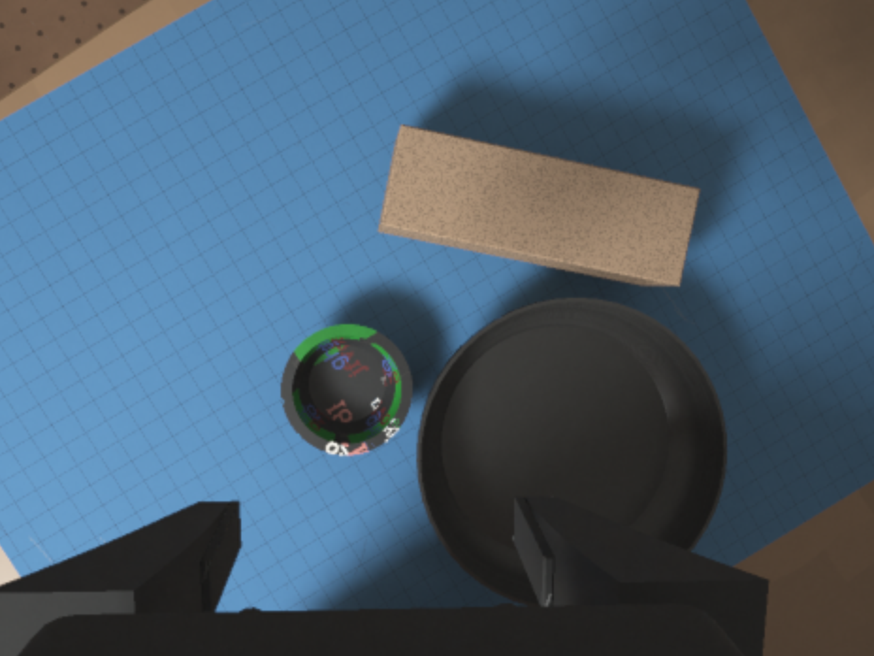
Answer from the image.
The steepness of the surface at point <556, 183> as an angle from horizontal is 0 deg.
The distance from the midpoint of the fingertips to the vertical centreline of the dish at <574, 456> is 85 mm.
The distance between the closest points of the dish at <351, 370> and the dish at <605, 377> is 5 mm.
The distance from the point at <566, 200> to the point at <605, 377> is 84 mm.
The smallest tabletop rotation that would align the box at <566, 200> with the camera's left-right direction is 11 deg.
